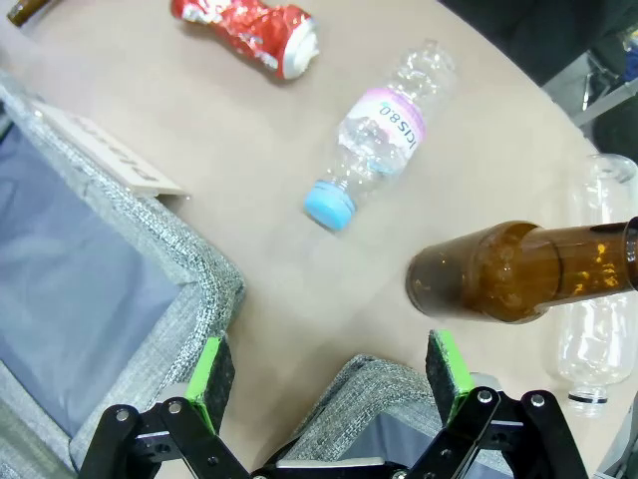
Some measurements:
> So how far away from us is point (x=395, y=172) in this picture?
Point (x=395, y=172) sits about 23.7 centimetres away.
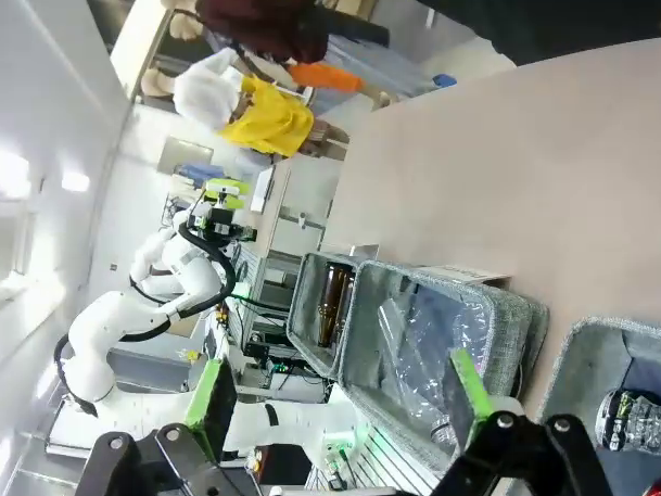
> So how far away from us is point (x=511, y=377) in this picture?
Point (x=511, y=377) sits about 37.8 centimetres away.
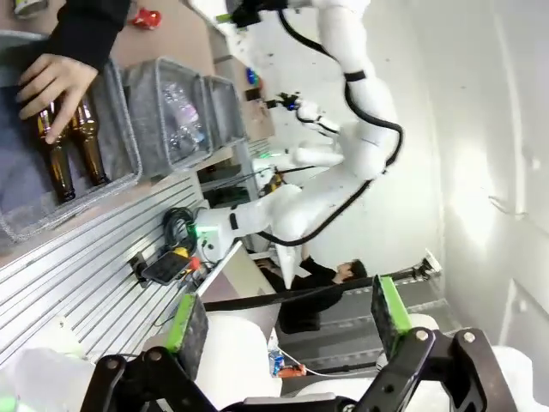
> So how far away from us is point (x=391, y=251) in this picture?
Point (x=391, y=251) sits about 388.3 centimetres away.
